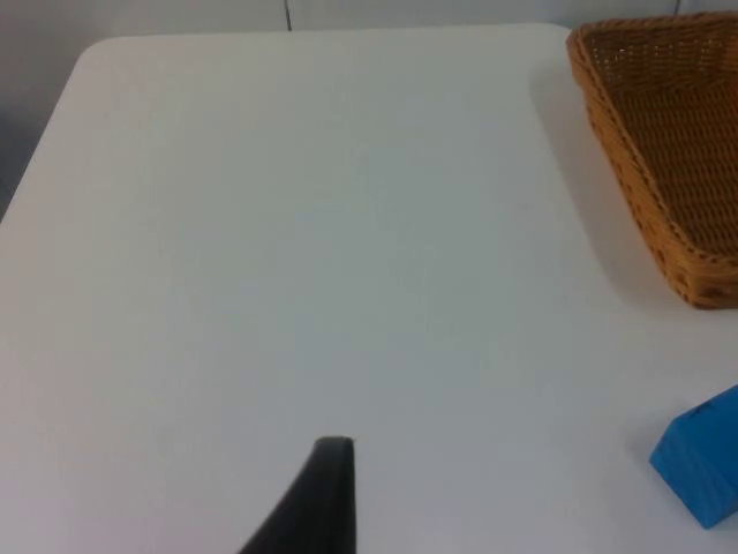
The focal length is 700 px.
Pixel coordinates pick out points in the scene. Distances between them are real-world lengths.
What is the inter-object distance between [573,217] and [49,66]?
22.81 inches

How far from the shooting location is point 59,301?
51.3cm

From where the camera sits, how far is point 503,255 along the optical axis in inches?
20.89

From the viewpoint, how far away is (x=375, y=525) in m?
0.400

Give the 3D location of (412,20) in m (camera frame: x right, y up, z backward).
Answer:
(0.039, 0.278, -0.732)

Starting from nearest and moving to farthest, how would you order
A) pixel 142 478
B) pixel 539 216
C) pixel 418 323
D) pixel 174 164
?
pixel 142 478 → pixel 418 323 → pixel 539 216 → pixel 174 164

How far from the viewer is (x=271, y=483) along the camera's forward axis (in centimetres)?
41.8

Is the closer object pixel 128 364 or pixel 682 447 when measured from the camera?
pixel 682 447

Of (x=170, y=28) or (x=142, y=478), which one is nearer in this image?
(x=142, y=478)

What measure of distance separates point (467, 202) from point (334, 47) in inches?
10.15

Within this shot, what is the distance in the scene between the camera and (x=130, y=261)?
537 mm

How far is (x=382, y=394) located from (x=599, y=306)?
16.7cm

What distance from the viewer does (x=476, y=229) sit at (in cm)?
54.9

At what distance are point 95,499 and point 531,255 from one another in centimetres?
33.6

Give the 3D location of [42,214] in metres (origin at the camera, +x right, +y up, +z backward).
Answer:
(-0.267, 0.061, -0.574)

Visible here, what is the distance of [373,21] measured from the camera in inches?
28.85

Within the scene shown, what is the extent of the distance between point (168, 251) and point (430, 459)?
10.24 inches

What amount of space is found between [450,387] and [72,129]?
16.78 inches

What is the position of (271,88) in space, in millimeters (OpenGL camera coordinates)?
(-98, 193, -678)

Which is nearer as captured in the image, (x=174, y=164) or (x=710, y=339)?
(x=710, y=339)

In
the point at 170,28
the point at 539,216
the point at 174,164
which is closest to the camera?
the point at 539,216

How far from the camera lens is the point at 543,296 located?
50.4cm

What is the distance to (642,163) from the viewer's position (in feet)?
1.622
